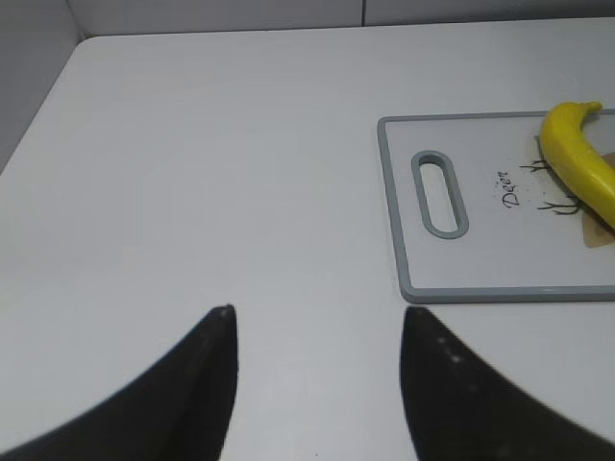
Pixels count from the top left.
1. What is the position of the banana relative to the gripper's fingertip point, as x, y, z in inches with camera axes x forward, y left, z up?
12.1, -9.1, 3.4
